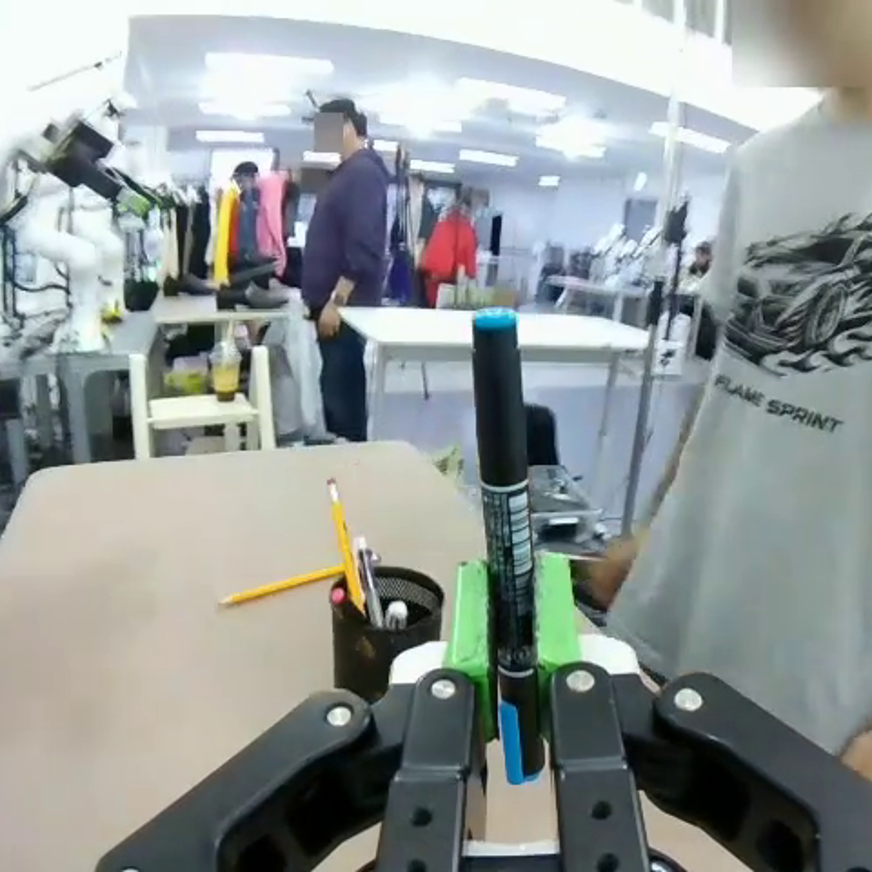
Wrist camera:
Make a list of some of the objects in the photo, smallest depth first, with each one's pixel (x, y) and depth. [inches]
- black mesh pen holder: [364, 653], 16.7 in
- white chair: [253, 411], 71.1 in
- white table: [393, 333], 79.8 in
- white table: [180, 309], 83.3 in
- yellow garment: [226, 208], 143.4 in
- red jacket: [453, 244], 210.8 in
- white table: [571, 286], 221.6 in

